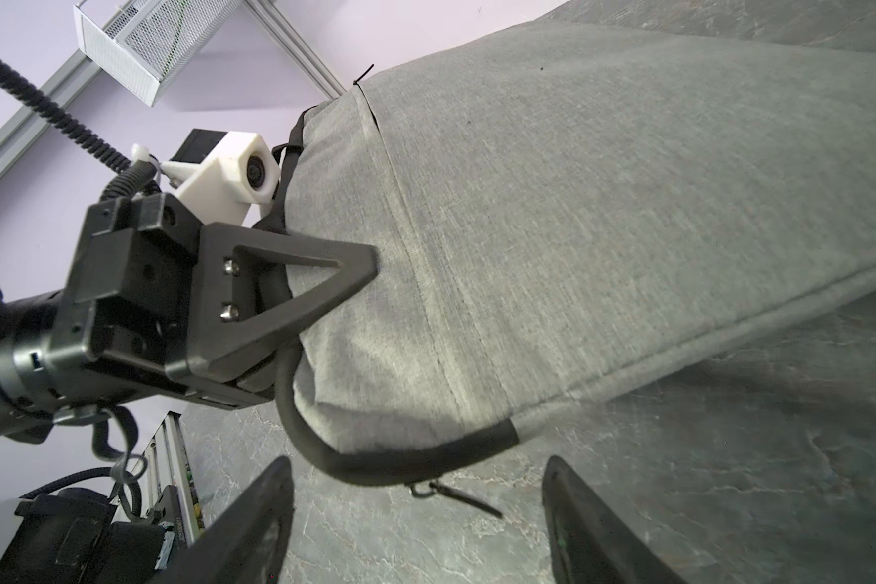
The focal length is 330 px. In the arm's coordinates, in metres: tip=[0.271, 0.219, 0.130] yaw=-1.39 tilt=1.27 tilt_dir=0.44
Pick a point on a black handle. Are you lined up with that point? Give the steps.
Black handle: at (400, 463)
Going straight down, the gripper lands at: (415, 480)
Error right in the picture ≈ -0.004 m
Error up in the picture ≈ 0.005 m
Picture right, in the arm's axes = (cos(yaw), sin(yaw)) = (cos(-1.39), sin(-1.39)) = (0.180, -0.984)
Picture up, in the arm's axes = (-sin(yaw), cos(yaw)) = (0.984, 0.180)
Move = error right * picture right + error up * picture up = -0.004 * (0.180, -0.984) + 0.005 * (0.984, 0.180) = (0.004, 0.005) m
New position = tip + move = (0.271, 0.219) + (0.004, 0.005) = (0.275, 0.224) m
Length of the move = sqrt(0.004^2 + 0.005^2) = 0.006 m
Lined up (within 0.02 m)? 0.006 < 0.02, so yes
